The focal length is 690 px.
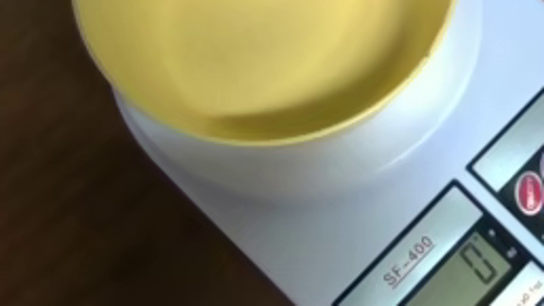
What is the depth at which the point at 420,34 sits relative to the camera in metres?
0.233

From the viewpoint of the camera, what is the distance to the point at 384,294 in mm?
242

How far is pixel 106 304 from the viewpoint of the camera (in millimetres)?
280

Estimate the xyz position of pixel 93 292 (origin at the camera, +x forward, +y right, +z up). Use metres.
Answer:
(0.283, -0.067, -0.055)

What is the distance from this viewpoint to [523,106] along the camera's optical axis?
251 millimetres

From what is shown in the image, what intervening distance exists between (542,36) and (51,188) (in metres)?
0.206

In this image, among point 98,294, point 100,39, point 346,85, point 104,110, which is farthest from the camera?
point 104,110

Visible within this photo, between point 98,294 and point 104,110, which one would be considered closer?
point 98,294

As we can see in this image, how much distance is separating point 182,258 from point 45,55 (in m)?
0.108

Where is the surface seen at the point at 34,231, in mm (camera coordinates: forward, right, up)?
(295, -92, -32)

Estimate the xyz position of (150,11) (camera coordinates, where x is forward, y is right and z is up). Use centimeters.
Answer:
(25.7, -4.1, 5.0)

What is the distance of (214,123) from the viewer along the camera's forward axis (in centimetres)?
24.7

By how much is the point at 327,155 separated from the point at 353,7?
58 mm

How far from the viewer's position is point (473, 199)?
0.805 ft

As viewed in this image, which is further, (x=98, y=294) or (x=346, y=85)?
(x=98, y=294)

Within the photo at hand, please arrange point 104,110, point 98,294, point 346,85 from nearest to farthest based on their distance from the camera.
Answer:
point 346,85, point 98,294, point 104,110

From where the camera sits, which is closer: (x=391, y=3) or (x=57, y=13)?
(x=391, y=3)

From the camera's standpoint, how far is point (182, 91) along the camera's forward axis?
0.252 metres

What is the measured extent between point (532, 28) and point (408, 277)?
0.109 metres

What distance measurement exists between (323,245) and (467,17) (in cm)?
10.0

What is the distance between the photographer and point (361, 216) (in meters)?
0.249

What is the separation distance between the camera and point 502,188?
245mm

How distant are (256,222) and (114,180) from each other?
0.231ft
